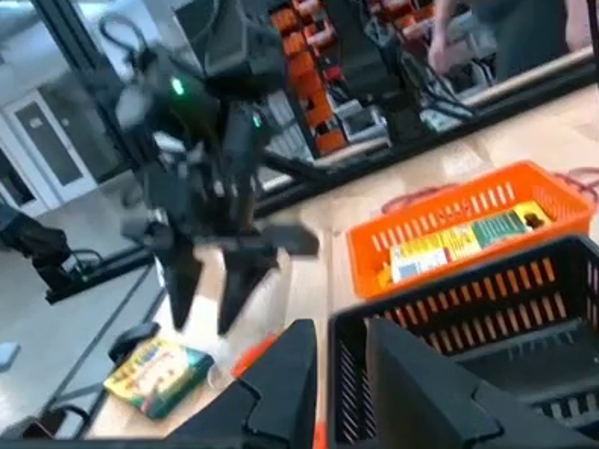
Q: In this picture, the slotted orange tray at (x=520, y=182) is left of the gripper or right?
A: The slotted orange tray at (x=520, y=182)? right.
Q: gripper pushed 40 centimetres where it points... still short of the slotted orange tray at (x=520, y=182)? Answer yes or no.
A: No.
